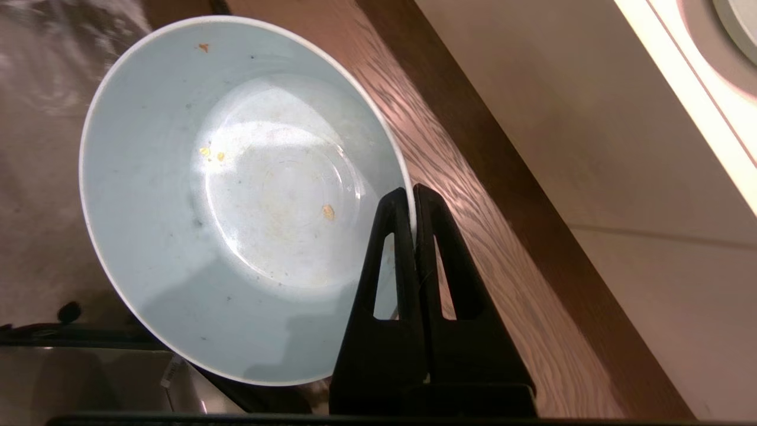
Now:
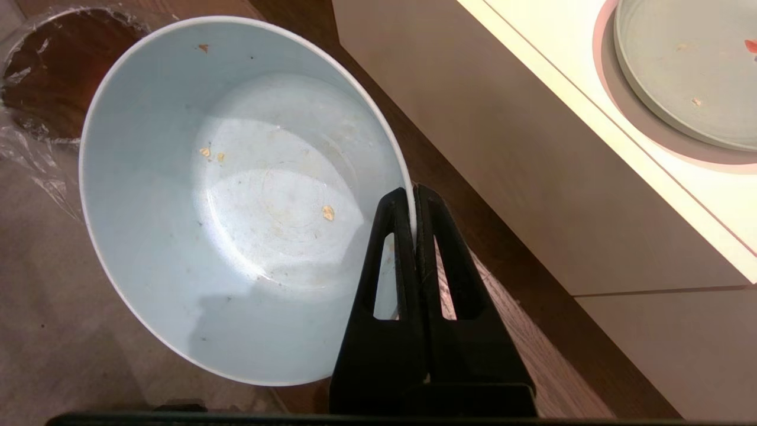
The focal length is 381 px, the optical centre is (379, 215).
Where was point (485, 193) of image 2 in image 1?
[496, 107]
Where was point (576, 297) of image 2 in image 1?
[571, 227]
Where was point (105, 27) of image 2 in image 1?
out of view
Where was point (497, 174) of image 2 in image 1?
[514, 88]
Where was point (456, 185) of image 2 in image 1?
[463, 94]
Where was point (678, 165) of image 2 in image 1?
[737, 104]
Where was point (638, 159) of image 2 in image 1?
[692, 93]
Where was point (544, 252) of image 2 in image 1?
[549, 179]
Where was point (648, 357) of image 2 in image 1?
[629, 291]
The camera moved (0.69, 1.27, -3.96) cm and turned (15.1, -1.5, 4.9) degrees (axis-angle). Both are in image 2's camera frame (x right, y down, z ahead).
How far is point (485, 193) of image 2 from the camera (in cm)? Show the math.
In image 1: (496, 107)
Lens distortion: small
With the camera's turn undone = (496, 107) rotated by (-15.1, 1.5, -4.9) degrees = (497, 200)
Shift in x = 497 - 485 = 12 px
Pixels from centre = 497 - 379 = 118 px
Depth = (focal length · move right - pixels from centre · move ahead) / shift = (381 · 0.69 - 118 · (-3.96)) / 12 = (262.89 - (-467.28)) / 12 = 730.17 / 12 = 60.8 cm
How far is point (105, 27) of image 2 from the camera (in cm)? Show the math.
In image 1: out of view, so can't triangulate
Depth ≈ 52.2 cm
